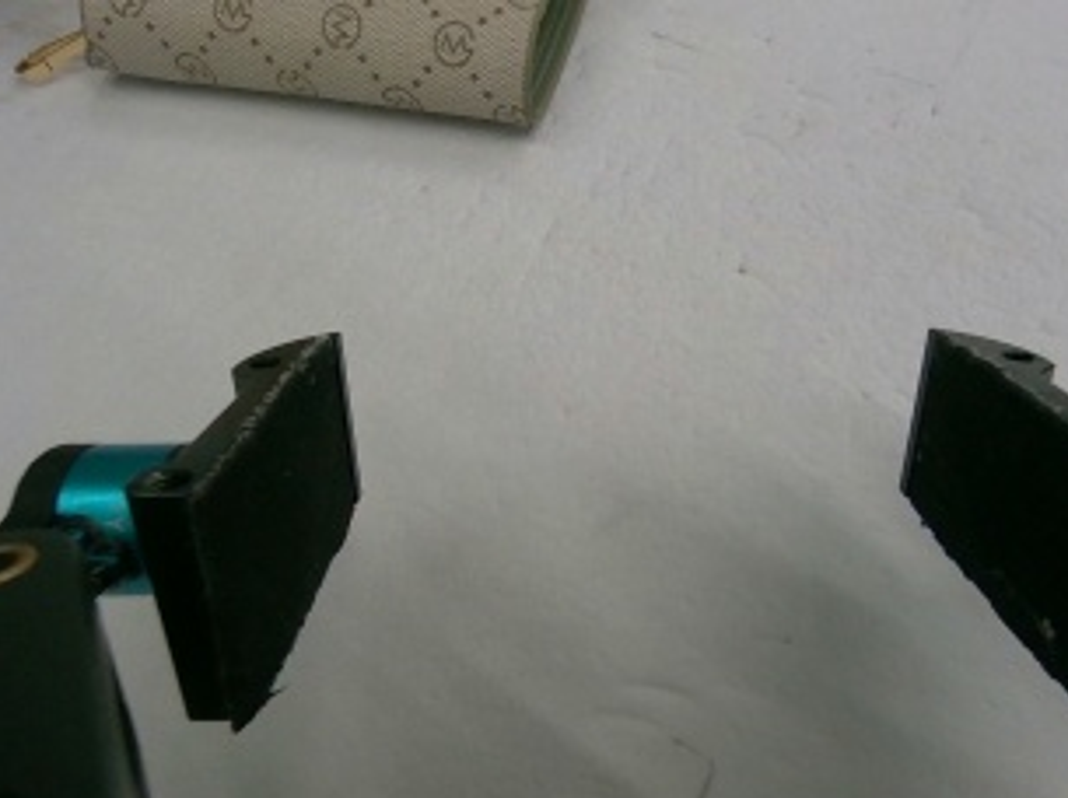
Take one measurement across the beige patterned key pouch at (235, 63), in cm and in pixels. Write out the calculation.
Physical span ≈ 12.6 cm
Endpoints: (22, 63), (562, 63)
Apparent span = 562 - 22 = 540 px
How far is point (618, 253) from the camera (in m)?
0.143
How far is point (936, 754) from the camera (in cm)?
9.5
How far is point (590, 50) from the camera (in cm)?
17.7
